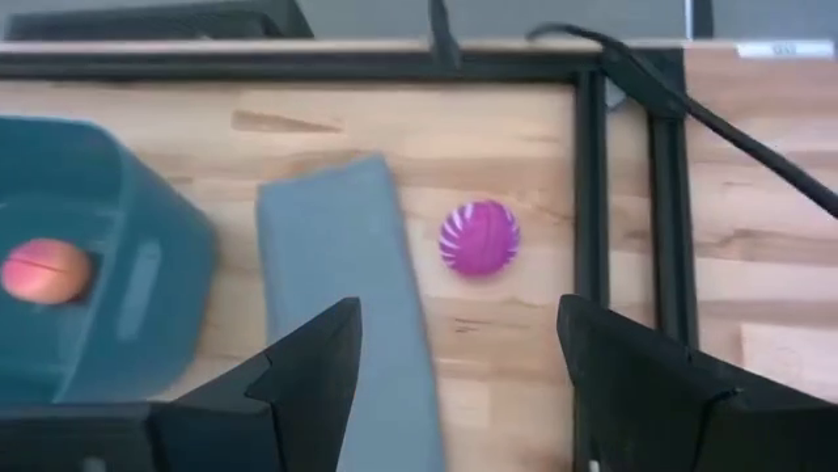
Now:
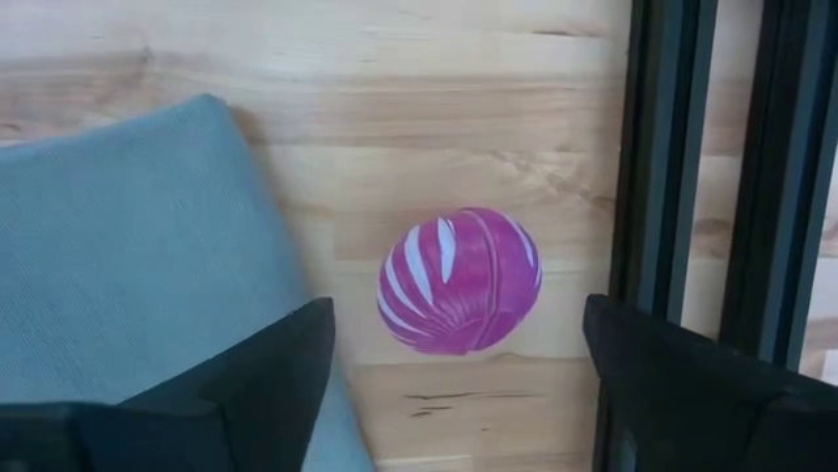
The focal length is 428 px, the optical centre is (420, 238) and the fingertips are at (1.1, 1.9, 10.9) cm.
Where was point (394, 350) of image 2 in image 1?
[448, 287]
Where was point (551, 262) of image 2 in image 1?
[536, 248]
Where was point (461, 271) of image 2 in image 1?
[473, 219]
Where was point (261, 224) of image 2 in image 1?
[392, 209]
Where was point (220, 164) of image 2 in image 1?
[379, 182]
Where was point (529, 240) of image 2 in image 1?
[511, 212]
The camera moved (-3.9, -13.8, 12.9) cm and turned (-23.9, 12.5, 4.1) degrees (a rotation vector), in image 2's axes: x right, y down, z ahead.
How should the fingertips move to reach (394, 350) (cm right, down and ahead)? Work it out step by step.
Same point in image 1: (448, 287)
Lens distortion: small
Without the rotation = (448, 287) rotated by (23.9, -12.5, -4.1) degrees = (349, 104)
Disparity in y = 104 - 350 = -246 px
Pixels from centre = 104 - 238 = -134 px
Depth = (focal length * move down - pixels from centre * move ahead) / disparity = (428 * (-13.8) - (-134) * 12.9) / (-246) = (-5906.4 - (-1728.6)) / (-246) = -4177.8 / (-246) = 17.0 cm
Right of the camera = (x - centre x) * depth / focal length = (394 - 420) * 17.0 / 428 = -1.0 cm
Down from the camera = (y - centre y) * depth / focal length = (350 - 238) * 17.0 / 428 = 4.4 cm
From the fingertips = (right, down, depth) - fingertips = (-1.0, 4.4, 17.0) - (1.1, 1.9, 10.9) = (-2.1, 2.5, 6.1) cm
Between the fingers? no
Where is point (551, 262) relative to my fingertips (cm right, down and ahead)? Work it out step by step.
Same point in image 1: (536, 248)
Lens distortion: small
Without the rotation = (536, 248) rotated by (23.9, -12.5, -4.1) degrees = (438, 57)
Disparity in y = 57 - 262 = -205 px
Pixels from centre = 57 - 238 = -181 px
Depth = (focal length * move down - pixels from centre * move ahead) / disparity = (428 * (-13.8) - (-181) * 12.9) / (-205) = (-5906.4 - (-2334.9)) / (-205) = -3571.5 / (-205) = 17.4 cm
Right of the camera = (x - centre x) * depth / focal length = (551 - 420) * 17.4 / 428 = 5.3 cm
Down from the camera = (y - centre y) * depth / focal length = (262 - 238) * 17.4 / 428 = 1.0 cm
From the fingertips = (right, down, depth) - fingertips = (5.3, 1.0, 17.4) - (1.1, 1.9, 10.9) = (4.2, -0.9, 6.5) cm
Between the fingers? no
